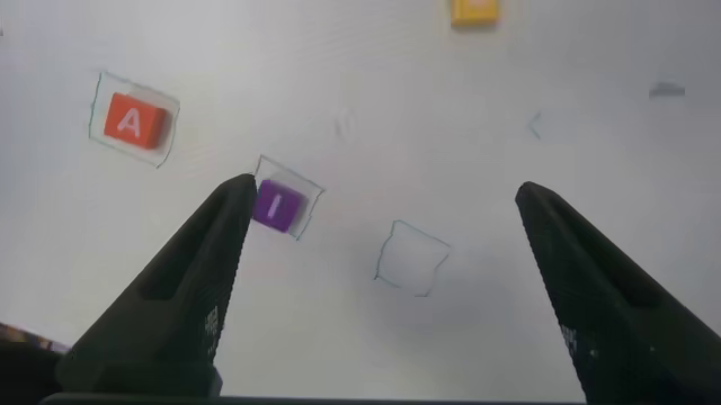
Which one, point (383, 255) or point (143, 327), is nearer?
point (143, 327)

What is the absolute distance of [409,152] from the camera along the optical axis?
274mm

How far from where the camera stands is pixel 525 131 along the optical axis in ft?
0.908

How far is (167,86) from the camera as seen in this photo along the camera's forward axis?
0.256 m

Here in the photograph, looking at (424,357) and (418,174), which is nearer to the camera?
(418,174)

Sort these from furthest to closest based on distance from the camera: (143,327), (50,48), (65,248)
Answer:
1. (65,248)
2. (50,48)
3. (143,327)

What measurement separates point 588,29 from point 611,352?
274 millimetres

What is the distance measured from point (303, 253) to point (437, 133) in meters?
0.136

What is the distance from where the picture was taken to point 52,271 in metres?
0.271

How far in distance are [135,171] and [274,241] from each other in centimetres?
11.2

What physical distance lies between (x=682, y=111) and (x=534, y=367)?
236mm

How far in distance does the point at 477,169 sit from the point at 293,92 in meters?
0.148

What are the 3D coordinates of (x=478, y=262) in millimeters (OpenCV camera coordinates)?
(96, 45, 292)

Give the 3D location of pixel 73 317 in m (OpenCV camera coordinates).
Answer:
(-0.218, 0.086, 0.278)

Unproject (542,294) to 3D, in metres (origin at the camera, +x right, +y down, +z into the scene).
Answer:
(0.152, 0.072, 0.300)

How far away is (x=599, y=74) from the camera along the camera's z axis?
0.273 meters

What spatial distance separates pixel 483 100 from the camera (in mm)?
271

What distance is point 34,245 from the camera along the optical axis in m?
0.268

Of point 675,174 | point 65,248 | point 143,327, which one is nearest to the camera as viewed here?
point 143,327

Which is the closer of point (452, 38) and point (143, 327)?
point (143, 327)

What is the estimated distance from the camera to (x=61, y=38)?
0.810ft

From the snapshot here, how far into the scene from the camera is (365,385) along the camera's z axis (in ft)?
0.995

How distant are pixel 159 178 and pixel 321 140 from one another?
0.399 ft
